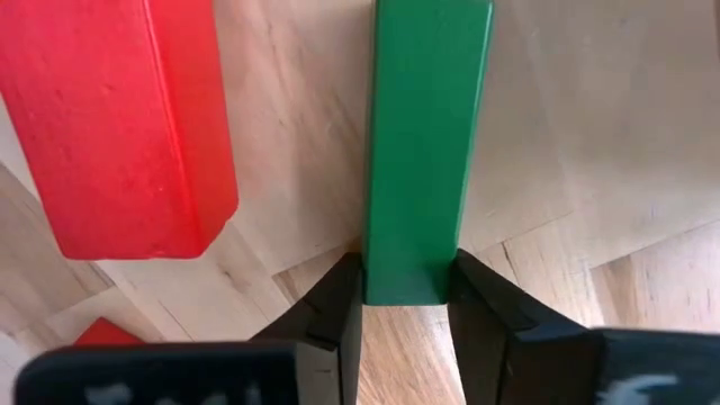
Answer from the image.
| pixel <653, 254> compared to the green block at <425, 146>, nearer | the green block at <425, 146> |
| range the green block at <425, 146> to pixel <653, 254> | 0.090 m |
| straight-line distance the crimson block at <124, 124> to pixel <151, 115> | 0.005 m |
